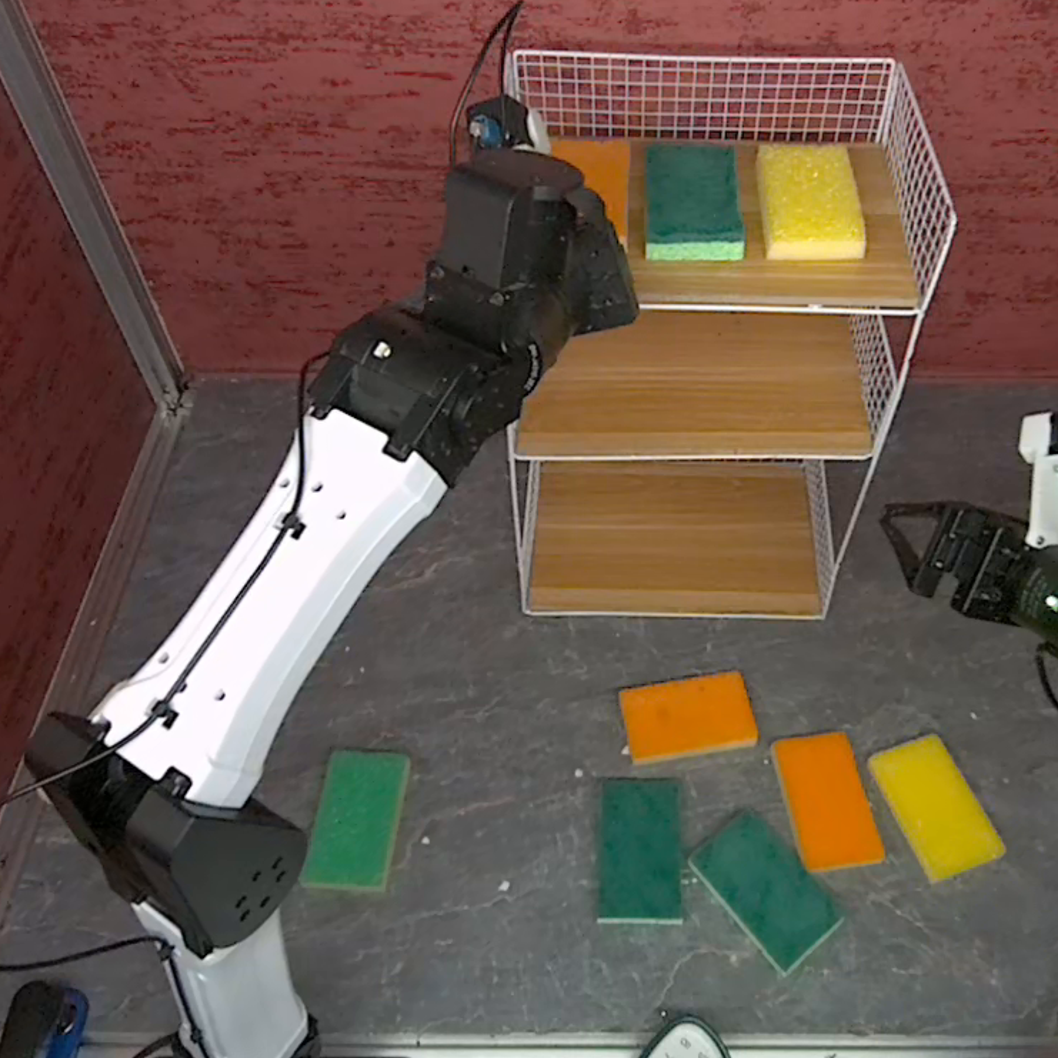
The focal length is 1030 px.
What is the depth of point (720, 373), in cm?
88.3
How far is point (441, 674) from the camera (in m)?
1.003
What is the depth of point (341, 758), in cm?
92.1
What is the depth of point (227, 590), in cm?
46.5
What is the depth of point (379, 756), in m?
0.931
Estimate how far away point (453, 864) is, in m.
0.879
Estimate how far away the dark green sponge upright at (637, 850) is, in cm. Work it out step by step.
Physical size ≈ 12.5 cm
Edges: (637, 773), (637, 928)
Apparent size = 928 − 773 = 155 px
Depth = focal length × physical size ÷ apparent size = 1030 × 12.5 ÷ 155 = 83.1 cm
